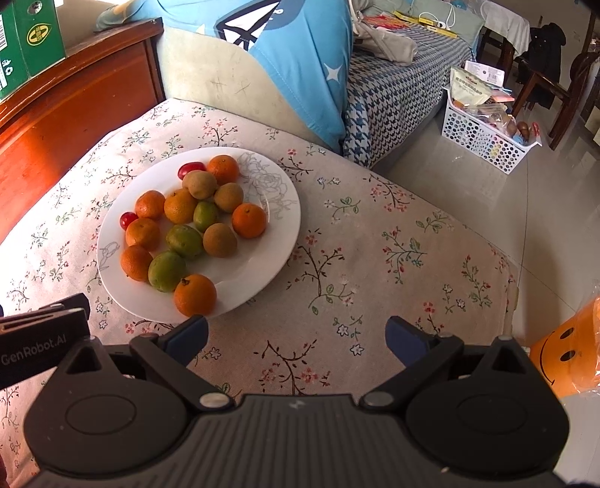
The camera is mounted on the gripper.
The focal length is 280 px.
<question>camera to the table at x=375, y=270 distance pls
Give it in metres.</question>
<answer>approx. 0.233 m</answer>
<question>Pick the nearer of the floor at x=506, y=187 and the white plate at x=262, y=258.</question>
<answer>the white plate</answer>
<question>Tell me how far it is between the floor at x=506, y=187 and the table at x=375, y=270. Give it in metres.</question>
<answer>approx. 0.990 m</answer>
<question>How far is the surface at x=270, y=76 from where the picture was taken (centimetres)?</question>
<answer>approx. 26.5 cm</answer>
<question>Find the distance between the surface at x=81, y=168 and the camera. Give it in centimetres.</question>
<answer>approx. 30.8 cm</answer>
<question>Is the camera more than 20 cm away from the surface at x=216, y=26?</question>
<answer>yes</answer>
